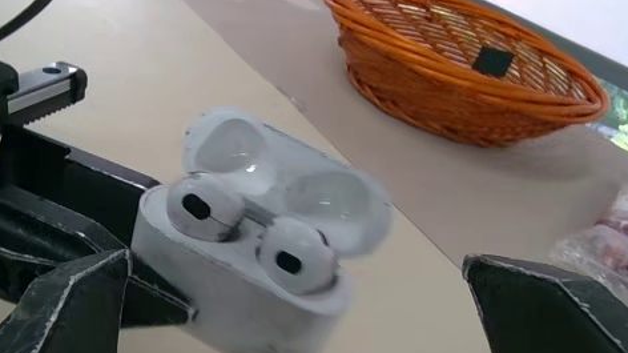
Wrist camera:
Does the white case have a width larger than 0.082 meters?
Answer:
no
